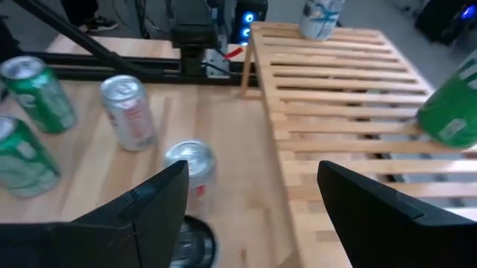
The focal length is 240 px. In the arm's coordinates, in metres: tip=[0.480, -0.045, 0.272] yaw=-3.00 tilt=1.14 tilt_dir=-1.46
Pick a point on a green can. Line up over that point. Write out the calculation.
Green can: pixel (32, 83)
Spot straight below the gripper: below the image
Offset right in the image ≈ -0.301 m
Offset up in the image ≈ 0.233 m
Image right, in the arm's axes = (cos(yaw), sin(yaw)) = (cos(-3.00), sin(-3.00)) = (-0.990, -0.141)
Image up, in the arm's axes = (-sin(yaw), cos(yaw)) = (0.141, -0.990)
Move = offset right × image right + offset up × image up = -0.301 × (-0.990, -0.141) + 0.233 × (0.141, -0.990) = (0.331, -0.188) m
Target = tip + move = (0.480, -0.045) + (0.331, -0.188) = (0.811, -0.233) m
Length of the move = √(0.331² + (-0.188)²) = 0.381 m
Lined up before moving (within 0.02 m)? 0.381 ≥ 0.02, so no
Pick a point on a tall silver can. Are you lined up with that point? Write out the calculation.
Tall silver can: pixel (318, 21)
Spot straight below the gripper: below the image
Offset right in the image ≈ 0.120 m
Offset up in the image ≈ 0.325 m
Image right, in the arm's axes = (cos(yaw), sin(yaw)) = (cos(-3.00), sin(-3.00)) = (-0.990, -0.141)
Image up, in the arm's axes = (-sin(yaw), cos(yaw)) = (0.141, -0.990)
Move = offset right × image right + offset up × image up = 0.120 × (-0.990, -0.141) + 0.325 × (0.141, -0.990) = (-0.073, -0.339) m
Target = tip + move = (0.480, -0.045) + (-0.073, -0.339) = (0.407, -0.384) m
Length of the move = √((-0.073)² + (-0.339)²) = 0.347 m
Lined up (within 0.02 m)? 0.347 ≥ 0.02, so no
